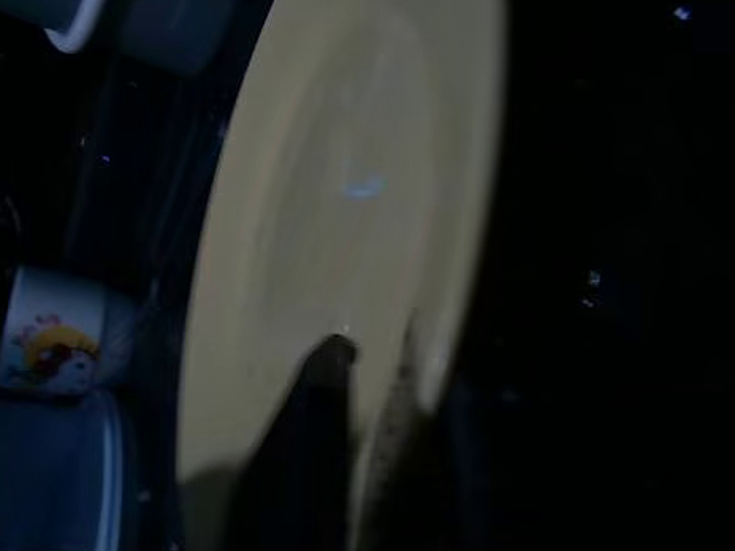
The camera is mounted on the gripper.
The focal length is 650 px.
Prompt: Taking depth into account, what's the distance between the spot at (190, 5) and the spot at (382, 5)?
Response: ~0.258 meters

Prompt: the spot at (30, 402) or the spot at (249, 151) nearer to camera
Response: The spot at (249, 151)

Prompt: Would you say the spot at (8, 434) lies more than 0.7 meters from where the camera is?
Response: Nope

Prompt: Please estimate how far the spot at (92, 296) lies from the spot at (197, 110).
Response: ~0.159 meters

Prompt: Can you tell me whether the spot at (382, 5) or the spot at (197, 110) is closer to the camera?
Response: The spot at (382, 5)

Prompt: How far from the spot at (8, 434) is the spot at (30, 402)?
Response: ~0.039 meters

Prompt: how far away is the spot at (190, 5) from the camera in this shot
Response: ~0.391 meters

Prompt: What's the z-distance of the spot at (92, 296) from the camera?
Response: ~0.450 meters

